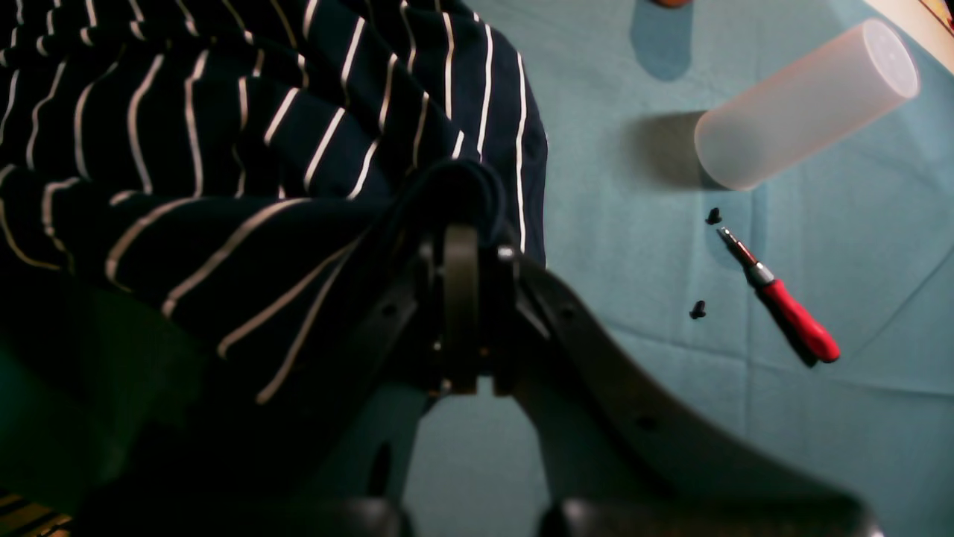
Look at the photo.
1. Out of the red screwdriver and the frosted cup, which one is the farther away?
the red screwdriver
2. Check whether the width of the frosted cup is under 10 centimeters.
yes
